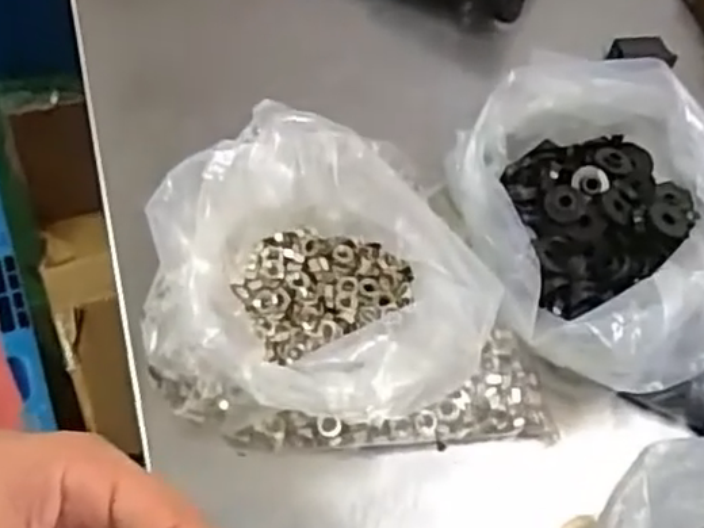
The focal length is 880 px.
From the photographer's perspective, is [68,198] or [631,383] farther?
[68,198]

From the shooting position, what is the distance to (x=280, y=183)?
35.5 centimetres

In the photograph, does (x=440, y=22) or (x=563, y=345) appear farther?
(x=440, y=22)

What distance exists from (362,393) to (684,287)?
0.147 metres

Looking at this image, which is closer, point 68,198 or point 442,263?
point 442,263

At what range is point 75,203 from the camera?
3.550 feet

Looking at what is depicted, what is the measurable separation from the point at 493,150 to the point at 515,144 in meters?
0.019

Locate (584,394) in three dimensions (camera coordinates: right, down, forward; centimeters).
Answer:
(10.1, 5.7, 38.0)

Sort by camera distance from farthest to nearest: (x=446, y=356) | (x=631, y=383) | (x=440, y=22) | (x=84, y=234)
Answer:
(x=84, y=234)
(x=440, y=22)
(x=631, y=383)
(x=446, y=356)

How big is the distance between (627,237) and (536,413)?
9.9 centimetres

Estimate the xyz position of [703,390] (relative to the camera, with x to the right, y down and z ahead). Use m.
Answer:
(0.156, 0.056, 0.387)

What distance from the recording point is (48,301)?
954 millimetres

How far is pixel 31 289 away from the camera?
96.4cm

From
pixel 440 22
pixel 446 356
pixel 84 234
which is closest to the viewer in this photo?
pixel 446 356

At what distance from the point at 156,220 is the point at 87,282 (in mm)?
649

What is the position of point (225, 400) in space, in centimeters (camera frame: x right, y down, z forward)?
(-5.1, 5.5, 35.8)

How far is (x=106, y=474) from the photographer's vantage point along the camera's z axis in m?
0.273

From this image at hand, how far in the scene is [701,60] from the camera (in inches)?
21.49

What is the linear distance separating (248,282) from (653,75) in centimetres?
19.7

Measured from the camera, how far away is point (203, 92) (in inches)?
18.61

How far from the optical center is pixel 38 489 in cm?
26.7

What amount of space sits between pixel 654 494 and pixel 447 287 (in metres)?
0.110

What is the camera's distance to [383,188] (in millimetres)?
352
